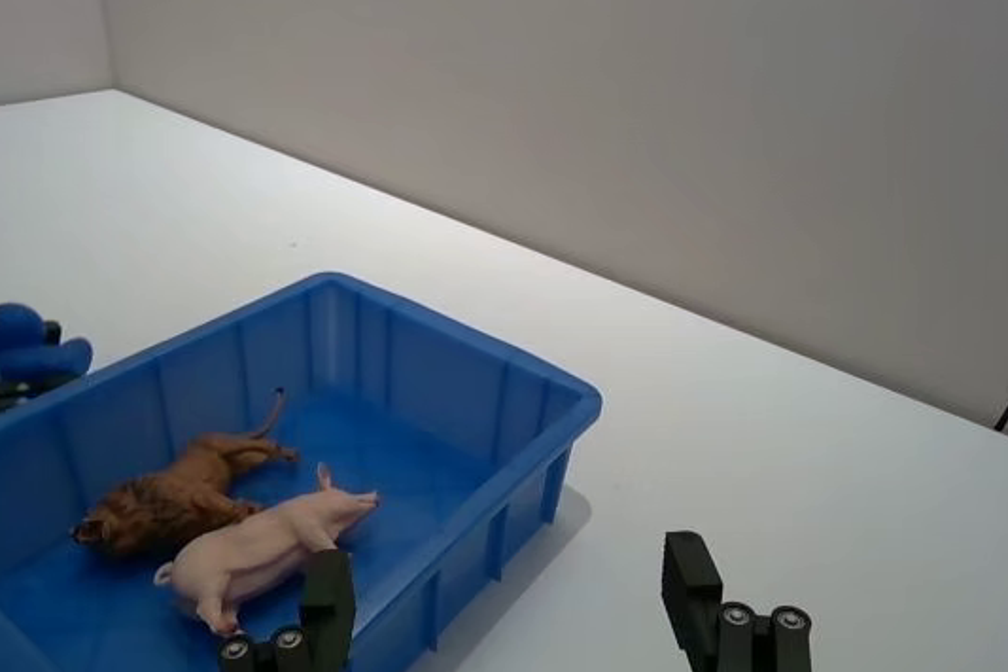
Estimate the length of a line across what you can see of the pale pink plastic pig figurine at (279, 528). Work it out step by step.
Physical size ≈ 8.2 cm
Opposite edges: (185, 612), (331, 483)
Size in pixels = √((331 - 185)² + (612 - 483)²) = 195 px
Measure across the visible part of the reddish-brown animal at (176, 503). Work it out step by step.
Physical size ≈ 8.9 cm
Opposite edges: (99, 548), (277, 445)
Size in pixels = √((277 - 99)² + (548 - 445)²) = 206 px
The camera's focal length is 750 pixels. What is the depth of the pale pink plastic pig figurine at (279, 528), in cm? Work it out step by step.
Depth = focal length · physical size / size in pixels = 750 · 8.2 / 195 = 31.5 cm
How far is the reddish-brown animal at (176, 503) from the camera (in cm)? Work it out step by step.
Depth = focal length · physical size / size in pixels = 750 · 8.9 / 206 = 32.4 cm
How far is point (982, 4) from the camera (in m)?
0.403
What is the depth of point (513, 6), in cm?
55.3
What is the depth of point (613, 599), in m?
0.338
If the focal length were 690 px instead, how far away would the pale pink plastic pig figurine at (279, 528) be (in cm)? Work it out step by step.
Depth = focal length · physical size / size in pixels = 690 · 8.2 / 195 = 29.0 cm
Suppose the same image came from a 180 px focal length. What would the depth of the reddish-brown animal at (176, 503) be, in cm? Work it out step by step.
Depth = focal length · physical size / size in pixels = 180 · 8.9 / 206 = 7.8 cm
